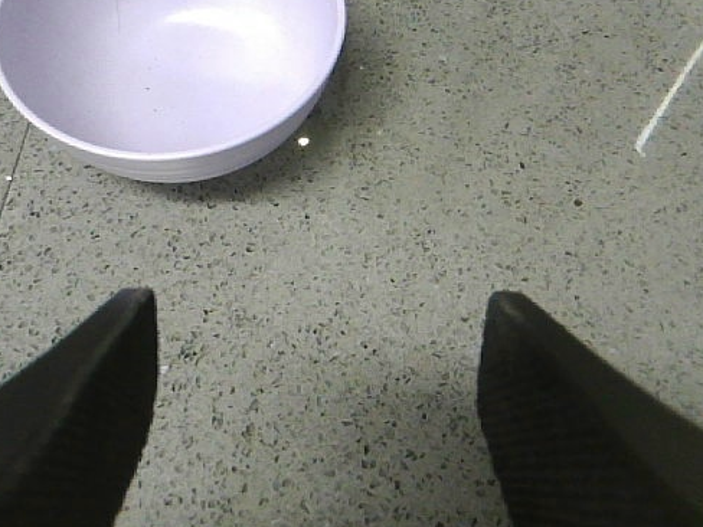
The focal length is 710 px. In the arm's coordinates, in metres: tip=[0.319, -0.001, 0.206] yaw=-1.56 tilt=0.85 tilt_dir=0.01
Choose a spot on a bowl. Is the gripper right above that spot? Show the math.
Bowl: pixel (167, 32)
Going straight down, the gripper lands at: (313, 445)
Offset right in the image ≈ -0.068 m
Offset up in the image ≈ 0.174 m
Image right, in the arm's axes = (cos(yaw), sin(yaw)) = (cos(-1.56), sin(-1.56)) = (0.011, -1.000)
Image up, in the arm's axes = (-sin(yaw), cos(yaw)) = (1.000, 0.011)
Move = offset right × image right + offset up × image up = -0.068 × (0.011, -1.000) + 0.174 × (1.000, 0.011) = (0.173, 0.070) m
New position = tip + move = (0.319, -0.001) + (0.173, 0.070) = (0.492, 0.069) m
Distance to move = √(0.173² + 0.070²) = 0.187 m
Lined up (within 0.02 m)? 0.187 ≥ 0.02, so no
